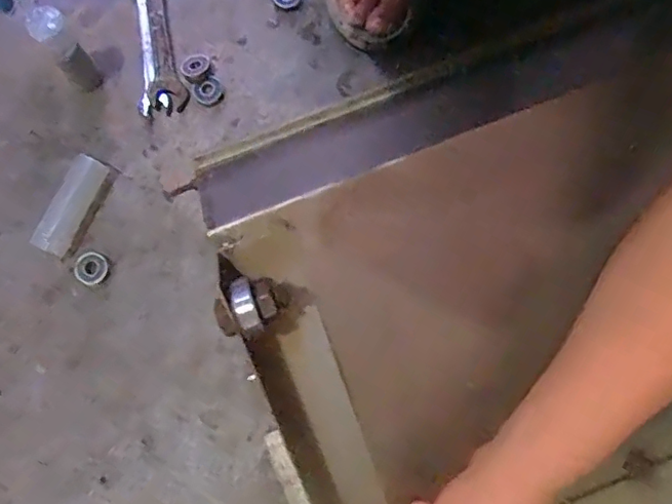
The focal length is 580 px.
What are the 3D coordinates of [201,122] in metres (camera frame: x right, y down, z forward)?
(-0.141, -0.135, 0.583)

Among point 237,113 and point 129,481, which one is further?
point 237,113

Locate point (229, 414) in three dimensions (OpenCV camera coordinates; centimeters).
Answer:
(-10.3, 15.3, 54.8)

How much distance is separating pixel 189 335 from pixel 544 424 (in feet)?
1.110

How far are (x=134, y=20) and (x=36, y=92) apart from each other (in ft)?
0.437

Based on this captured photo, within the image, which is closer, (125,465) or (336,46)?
(125,465)

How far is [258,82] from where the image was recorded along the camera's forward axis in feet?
1.972

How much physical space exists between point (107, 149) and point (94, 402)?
0.261 meters

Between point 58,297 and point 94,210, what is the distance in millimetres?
93

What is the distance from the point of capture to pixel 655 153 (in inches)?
13.81

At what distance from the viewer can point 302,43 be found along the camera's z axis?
0.612m

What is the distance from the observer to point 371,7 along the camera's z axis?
1.937 feet

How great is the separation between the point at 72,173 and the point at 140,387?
0.222m

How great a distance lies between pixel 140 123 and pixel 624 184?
470mm

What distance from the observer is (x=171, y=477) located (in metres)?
0.529

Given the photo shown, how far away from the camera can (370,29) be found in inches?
23.37

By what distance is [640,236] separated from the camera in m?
0.317

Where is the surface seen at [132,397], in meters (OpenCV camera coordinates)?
(-0.193, 0.138, 0.538)

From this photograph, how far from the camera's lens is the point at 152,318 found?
0.555 meters

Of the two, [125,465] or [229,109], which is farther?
[229,109]

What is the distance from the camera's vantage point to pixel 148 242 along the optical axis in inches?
21.95
